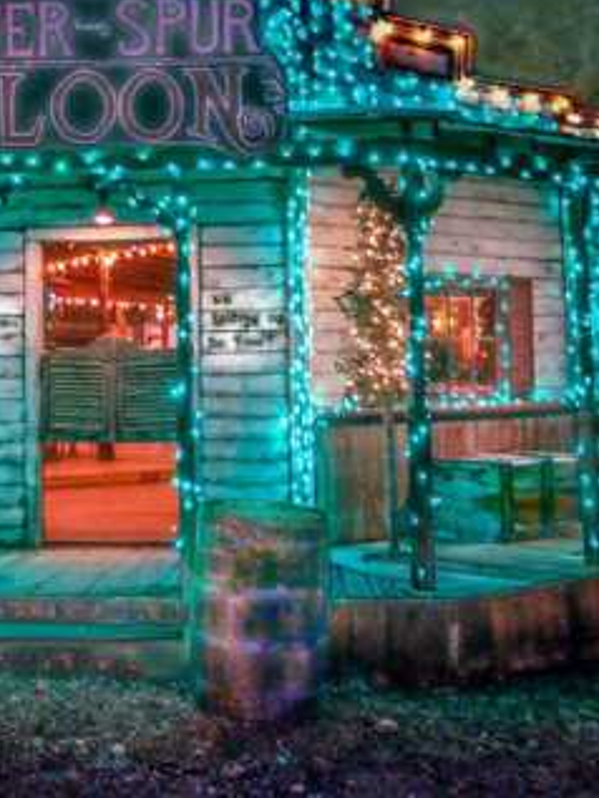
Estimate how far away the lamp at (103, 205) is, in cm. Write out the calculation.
Opposite edges: (104, 188), (104, 226)
Actual size ≈ 35.8 cm
Apparent size = 226 − 188 = 38 px
Focal length ≈ 980 px
Distance from the camera = focal length × actual size ÷ apparent size = 980 × 35.8 ÷ 38 = 923.3 cm
